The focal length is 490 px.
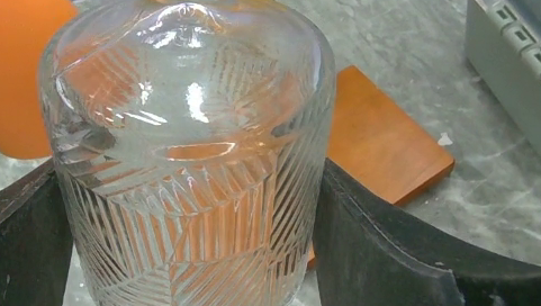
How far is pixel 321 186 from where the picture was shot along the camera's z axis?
0.420ft

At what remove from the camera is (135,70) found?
88 millimetres

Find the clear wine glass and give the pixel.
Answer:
[185, 118]

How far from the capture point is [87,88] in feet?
0.29

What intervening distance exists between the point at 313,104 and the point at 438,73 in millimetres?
376

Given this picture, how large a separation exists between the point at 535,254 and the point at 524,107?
10.1cm

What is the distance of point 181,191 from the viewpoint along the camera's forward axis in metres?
0.09

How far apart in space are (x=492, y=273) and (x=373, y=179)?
1.048 ft

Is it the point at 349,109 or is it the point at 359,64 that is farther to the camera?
the point at 359,64

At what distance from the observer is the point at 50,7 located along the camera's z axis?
205 millimetres

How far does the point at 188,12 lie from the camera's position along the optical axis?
0.09 meters

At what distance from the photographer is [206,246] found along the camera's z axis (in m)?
0.10

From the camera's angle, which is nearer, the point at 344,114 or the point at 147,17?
the point at 147,17

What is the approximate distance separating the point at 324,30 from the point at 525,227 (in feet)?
0.80

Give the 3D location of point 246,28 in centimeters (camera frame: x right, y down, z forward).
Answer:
(-0.5, -2.4, 9.2)

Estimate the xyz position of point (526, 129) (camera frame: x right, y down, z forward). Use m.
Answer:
(0.189, -0.018, 0.384)

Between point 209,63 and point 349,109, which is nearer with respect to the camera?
point 209,63

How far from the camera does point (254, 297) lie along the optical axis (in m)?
0.12
